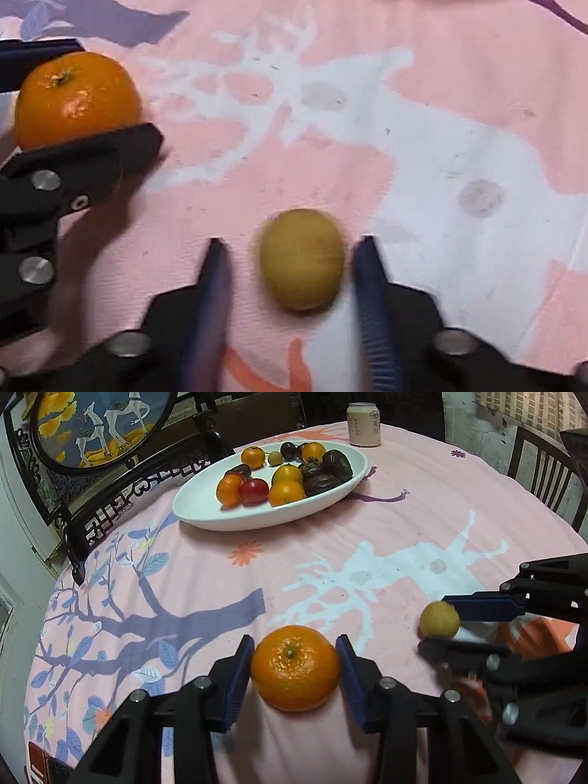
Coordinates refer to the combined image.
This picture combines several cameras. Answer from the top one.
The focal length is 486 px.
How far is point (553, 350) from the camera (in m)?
0.102
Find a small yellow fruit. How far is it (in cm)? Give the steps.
Position in the image: (303, 259)
Opposite edges: (301, 207), (301, 315)
Size in the image = 315 - 207 = 108 px
True size ≈ 2.7 cm
Depth = focal length × true size / size in the image = 486 × 2.7 / 108 = 12.2 cm
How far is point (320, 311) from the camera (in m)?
0.118
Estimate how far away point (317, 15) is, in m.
0.195
